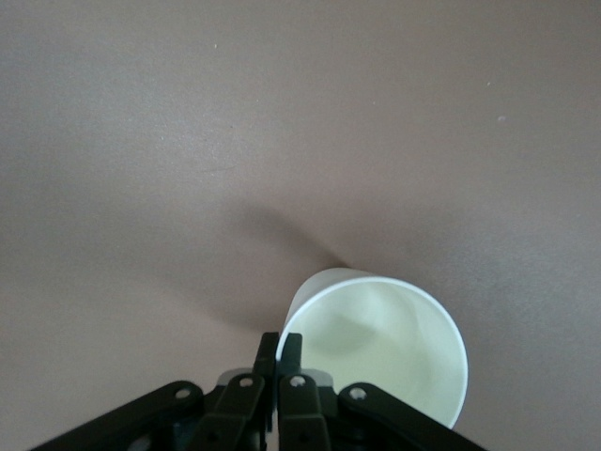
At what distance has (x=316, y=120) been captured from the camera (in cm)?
21.8

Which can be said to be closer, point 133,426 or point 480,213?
point 133,426

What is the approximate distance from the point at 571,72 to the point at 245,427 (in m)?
0.259

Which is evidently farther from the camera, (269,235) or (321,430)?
(269,235)

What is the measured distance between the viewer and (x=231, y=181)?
0.222 meters

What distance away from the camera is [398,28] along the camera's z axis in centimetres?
21.3

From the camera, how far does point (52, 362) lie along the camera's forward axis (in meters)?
0.234

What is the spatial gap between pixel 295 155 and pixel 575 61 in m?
0.176

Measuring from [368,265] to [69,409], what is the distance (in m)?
0.217

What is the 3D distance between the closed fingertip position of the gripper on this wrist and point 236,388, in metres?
0.051

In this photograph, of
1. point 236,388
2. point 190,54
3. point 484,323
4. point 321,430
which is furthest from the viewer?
point 484,323

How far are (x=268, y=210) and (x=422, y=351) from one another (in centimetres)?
11.7

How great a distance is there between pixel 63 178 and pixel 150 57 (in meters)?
0.091

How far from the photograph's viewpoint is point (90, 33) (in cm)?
21.1

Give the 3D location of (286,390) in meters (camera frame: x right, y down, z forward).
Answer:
(-0.005, 0.051, 0.116)

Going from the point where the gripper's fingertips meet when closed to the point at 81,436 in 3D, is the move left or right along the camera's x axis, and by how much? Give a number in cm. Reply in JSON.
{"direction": "left", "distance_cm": 4.8}

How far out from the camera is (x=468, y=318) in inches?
9.21

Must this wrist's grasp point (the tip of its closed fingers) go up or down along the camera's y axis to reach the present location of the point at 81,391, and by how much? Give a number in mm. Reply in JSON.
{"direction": "down", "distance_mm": 44}

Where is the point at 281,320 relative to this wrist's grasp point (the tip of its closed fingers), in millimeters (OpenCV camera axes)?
(-4, -4, 69)

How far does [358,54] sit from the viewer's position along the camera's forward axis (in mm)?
214

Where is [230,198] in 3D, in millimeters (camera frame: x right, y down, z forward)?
(-45, -19, 223)

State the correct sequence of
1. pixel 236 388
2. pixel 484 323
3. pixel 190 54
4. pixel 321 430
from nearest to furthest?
pixel 321 430, pixel 236 388, pixel 190 54, pixel 484 323

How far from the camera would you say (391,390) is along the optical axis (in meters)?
0.173

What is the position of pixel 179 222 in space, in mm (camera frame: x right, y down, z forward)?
(-76, -5, 225)

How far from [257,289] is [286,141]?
9.4cm

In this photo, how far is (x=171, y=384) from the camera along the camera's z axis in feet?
0.380
